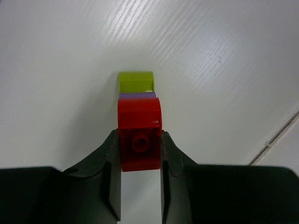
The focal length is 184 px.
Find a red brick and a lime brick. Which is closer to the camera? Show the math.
Red brick: at (139, 123), depth ≈ 13.1 cm
Lime brick: at (136, 81), depth ≈ 16.3 cm
Depths: 13.1 < 16.3
Answer: red brick
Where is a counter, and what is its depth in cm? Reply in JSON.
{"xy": [224, 70], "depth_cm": 18.8}
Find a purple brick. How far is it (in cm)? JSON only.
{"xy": [136, 95], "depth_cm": 14.9}
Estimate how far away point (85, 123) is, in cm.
18.6
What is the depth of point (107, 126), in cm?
19.0
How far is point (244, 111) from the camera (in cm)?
20.7
